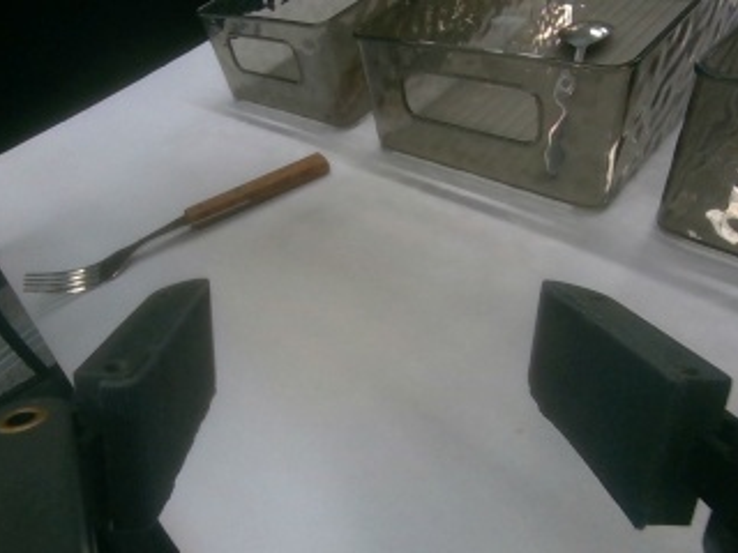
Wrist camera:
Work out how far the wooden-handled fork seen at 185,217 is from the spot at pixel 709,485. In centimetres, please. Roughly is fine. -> 29 centimetres
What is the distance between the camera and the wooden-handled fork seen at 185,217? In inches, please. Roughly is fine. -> 12 inches
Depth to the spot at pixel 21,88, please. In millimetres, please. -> 988 millimetres
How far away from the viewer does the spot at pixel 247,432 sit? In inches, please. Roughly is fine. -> 8 inches
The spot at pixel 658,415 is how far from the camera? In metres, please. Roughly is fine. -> 0.07 metres
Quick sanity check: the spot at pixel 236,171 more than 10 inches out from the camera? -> Yes
